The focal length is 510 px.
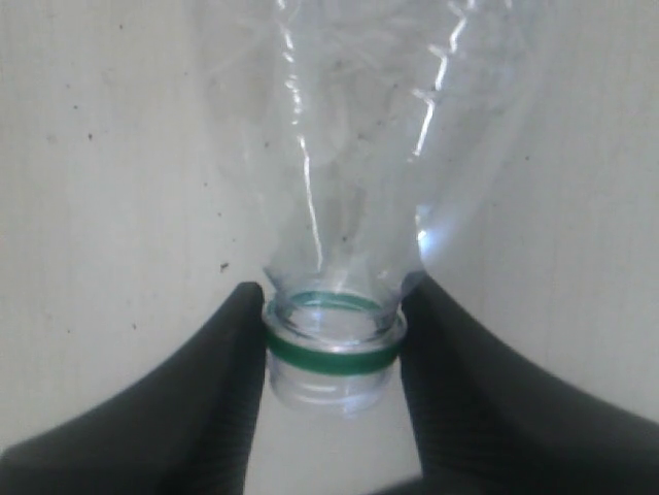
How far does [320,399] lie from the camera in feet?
0.372

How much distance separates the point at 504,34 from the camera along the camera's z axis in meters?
0.119

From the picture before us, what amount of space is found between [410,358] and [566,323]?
0.044m

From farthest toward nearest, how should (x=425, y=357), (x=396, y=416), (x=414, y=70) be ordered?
(x=396, y=416)
(x=414, y=70)
(x=425, y=357)

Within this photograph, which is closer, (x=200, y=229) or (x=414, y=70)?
(x=414, y=70)

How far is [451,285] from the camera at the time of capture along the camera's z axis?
0.442 feet

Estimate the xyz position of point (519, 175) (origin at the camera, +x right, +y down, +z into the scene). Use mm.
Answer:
(47, -12, 124)

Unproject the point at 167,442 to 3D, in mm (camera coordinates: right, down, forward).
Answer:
(-20, 27, 63)

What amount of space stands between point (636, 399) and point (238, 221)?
115 mm

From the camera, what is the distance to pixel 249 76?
137 millimetres

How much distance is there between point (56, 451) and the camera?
61 mm

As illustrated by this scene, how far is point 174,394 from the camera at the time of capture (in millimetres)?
76

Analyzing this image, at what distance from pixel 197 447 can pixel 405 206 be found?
0.276ft

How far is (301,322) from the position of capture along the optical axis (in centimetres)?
11.0

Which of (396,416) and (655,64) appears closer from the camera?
(655,64)

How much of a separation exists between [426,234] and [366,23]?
2.17 inches

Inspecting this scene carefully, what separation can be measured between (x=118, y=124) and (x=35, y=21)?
39mm

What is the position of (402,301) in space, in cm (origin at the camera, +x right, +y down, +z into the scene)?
(1.7, 1.8, 11.8)

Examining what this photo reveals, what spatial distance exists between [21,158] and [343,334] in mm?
124

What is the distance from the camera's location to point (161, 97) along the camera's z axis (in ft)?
0.478

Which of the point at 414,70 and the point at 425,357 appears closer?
the point at 425,357

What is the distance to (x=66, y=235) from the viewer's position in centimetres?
16.6

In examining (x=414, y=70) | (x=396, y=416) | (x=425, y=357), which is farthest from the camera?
(x=396, y=416)
